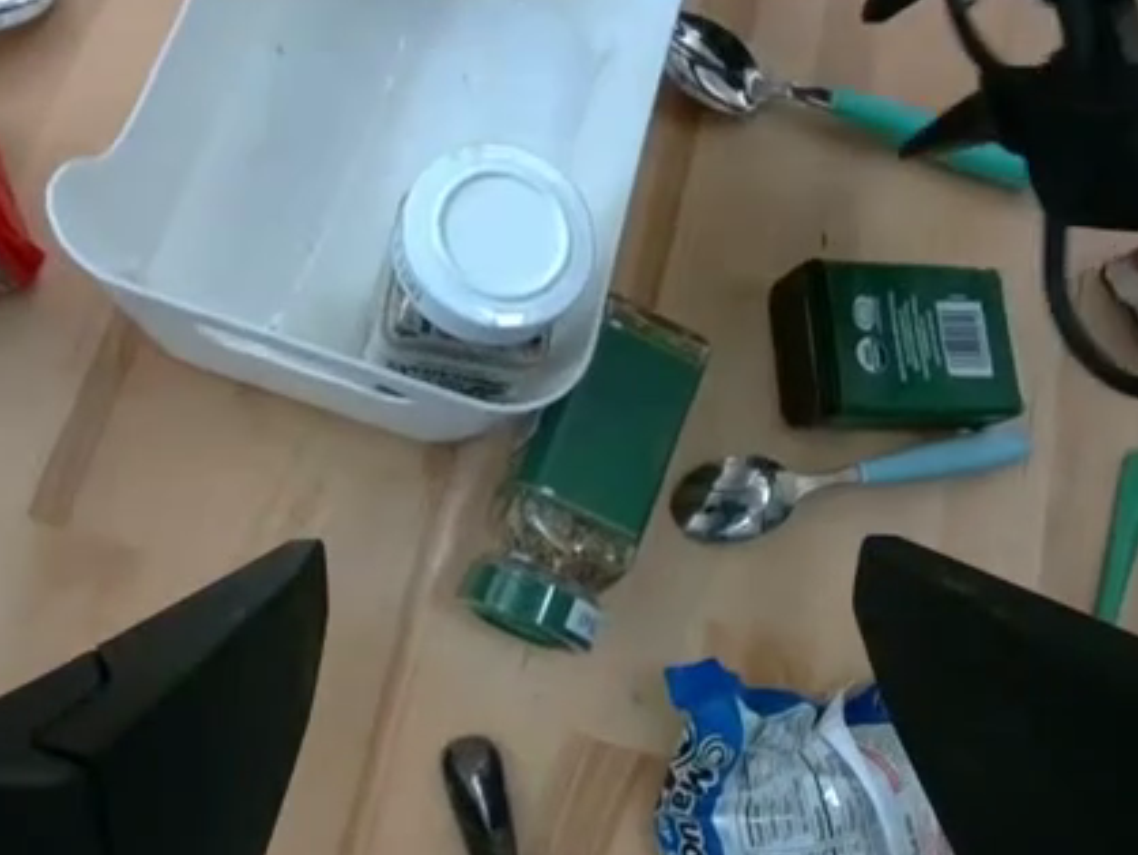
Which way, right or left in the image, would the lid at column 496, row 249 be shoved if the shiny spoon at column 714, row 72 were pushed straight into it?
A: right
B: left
B: left

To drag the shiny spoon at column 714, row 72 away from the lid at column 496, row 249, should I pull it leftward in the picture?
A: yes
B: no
B: no

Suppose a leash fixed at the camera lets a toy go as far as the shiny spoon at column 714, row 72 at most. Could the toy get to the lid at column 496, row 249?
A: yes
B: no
A: yes

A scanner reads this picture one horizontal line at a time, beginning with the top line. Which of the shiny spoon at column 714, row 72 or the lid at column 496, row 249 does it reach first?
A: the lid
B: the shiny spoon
B: the shiny spoon

